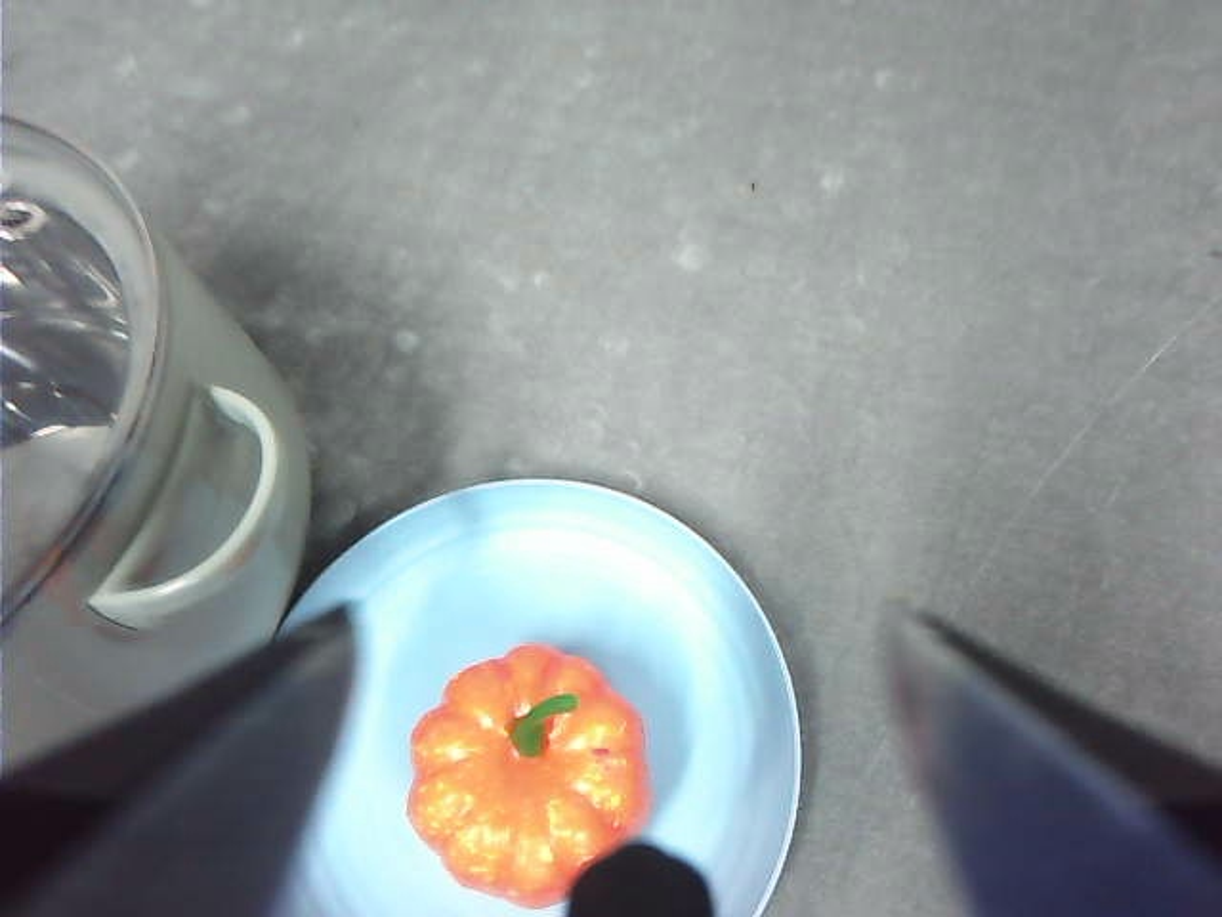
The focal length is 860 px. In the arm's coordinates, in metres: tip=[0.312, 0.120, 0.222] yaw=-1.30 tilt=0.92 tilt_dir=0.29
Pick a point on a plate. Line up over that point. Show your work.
Plate: at (489, 568)
Where the gripper would land: (631, 805)
Offset right in the picture ≈ -0.060 m
Offset up in the picture ≈ 0.098 m
Picture right, in the arm's axes = (cos(yaw), sin(yaw)) = (cos(-1.30), sin(-1.30)) = (0.267, -0.964)
Picture up, in the arm's axes = (-sin(yaw), cos(yaw)) = (0.964, 0.267)
Move = offset right · picture right + offset up · picture up = -0.060 · (0.267, -0.964) + 0.098 · (0.964, 0.267) = (0.078, 0.084) m
Target = tip + move = (0.312, 0.120) + (0.078, 0.084) = (0.390, 0.204) m
Distance to move = √(0.078² + 0.084²) = 0.115 m
Lined up before the move (within 0.02 m)? 0.115 ≥ 0.02, so no
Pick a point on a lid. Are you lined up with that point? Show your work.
Lid: at (79, 277)
Where the gripper would land: (631, 805)
Offset right in the picture ≈ -0.201 m
Offset up in the picture ≈ 0.169 m
Picture right, in the arm's axes = (cos(yaw), sin(yaw)) = (cos(-1.30), sin(-1.30)) = (0.267, -0.964)
Picture up, in the arm's axes = (-sin(yaw), cos(yaw)) = (0.964, 0.267)
Move = offset right · picture right + offset up · picture up = -0.201 · (0.267, -0.964) + 0.169 · (0.964, 0.267) = (0.109, 0.239) m
Target = tip + move = (0.312, 0.120) + (0.109, 0.239) = (0.421, 0.359) m
Distance to move = √(0.109² + 0.239²) = 0.263 m
Lined up (within 0.02 m)? 0.263 ≥ 0.02, so no
